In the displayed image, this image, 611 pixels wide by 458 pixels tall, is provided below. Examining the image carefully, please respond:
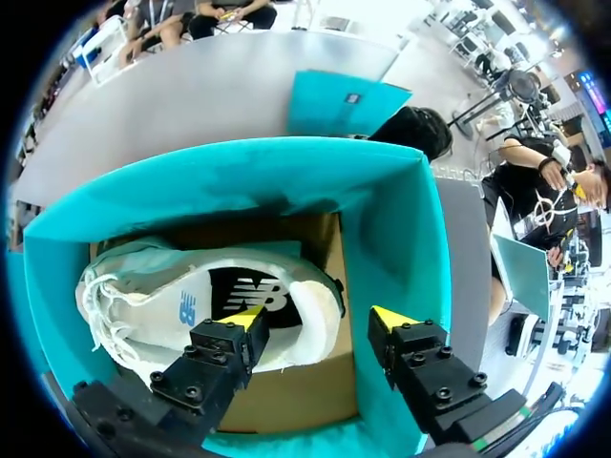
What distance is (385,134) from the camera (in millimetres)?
906

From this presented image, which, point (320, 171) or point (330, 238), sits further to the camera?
point (330, 238)

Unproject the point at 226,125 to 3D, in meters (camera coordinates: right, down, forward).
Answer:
(-0.356, -0.421, 0.631)

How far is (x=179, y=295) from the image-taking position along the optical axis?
0.330 ft

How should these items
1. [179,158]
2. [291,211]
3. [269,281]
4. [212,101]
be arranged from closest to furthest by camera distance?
[179,158]
[269,281]
[291,211]
[212,101]

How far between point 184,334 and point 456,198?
393 millimetres

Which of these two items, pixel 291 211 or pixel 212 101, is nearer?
pixel 291 211

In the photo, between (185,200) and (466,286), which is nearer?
(185,200)

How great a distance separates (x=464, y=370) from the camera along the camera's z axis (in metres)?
0.044

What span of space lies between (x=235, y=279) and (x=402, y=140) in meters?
1.023

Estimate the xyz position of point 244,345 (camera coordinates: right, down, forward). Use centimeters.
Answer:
(-3.3, 4.9, 7.5)

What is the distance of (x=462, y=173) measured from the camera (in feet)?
4.475

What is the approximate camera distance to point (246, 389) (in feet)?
0.565

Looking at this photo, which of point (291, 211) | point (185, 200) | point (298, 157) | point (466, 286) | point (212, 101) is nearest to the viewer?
point (298, 157)

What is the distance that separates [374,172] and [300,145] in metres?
0.051

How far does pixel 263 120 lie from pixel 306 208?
671 mm

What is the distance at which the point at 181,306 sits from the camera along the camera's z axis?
0.101 metres

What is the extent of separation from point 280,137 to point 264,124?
0.764 m

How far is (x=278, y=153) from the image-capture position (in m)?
0.080

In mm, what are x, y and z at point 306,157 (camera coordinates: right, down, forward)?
(-6, -36, 88)

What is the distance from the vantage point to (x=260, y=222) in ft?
0.650

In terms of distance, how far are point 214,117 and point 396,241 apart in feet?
2.440

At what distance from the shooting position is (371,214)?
0.149m
